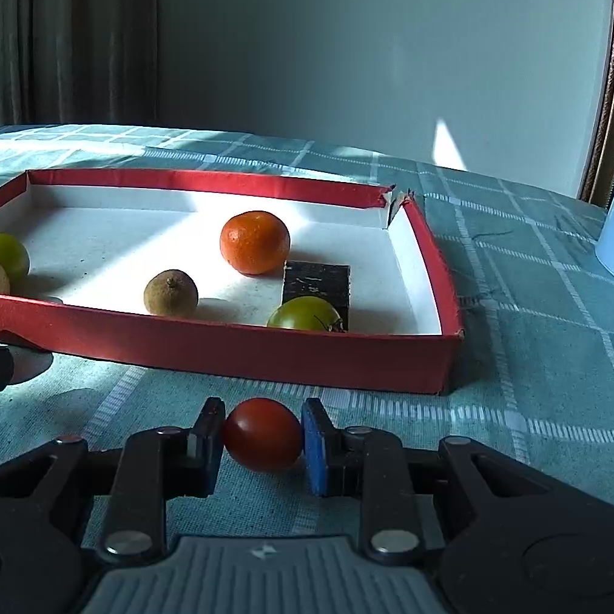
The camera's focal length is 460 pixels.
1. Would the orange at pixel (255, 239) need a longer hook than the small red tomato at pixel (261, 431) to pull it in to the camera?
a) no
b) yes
b
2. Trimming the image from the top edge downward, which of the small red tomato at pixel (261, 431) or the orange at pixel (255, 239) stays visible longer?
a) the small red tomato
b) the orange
a
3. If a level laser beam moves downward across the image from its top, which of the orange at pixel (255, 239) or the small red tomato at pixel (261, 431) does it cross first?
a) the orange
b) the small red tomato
a
